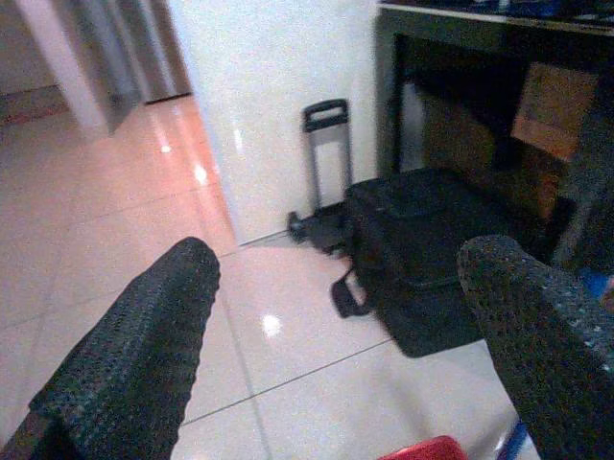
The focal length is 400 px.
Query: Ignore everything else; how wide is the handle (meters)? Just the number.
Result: 0.075
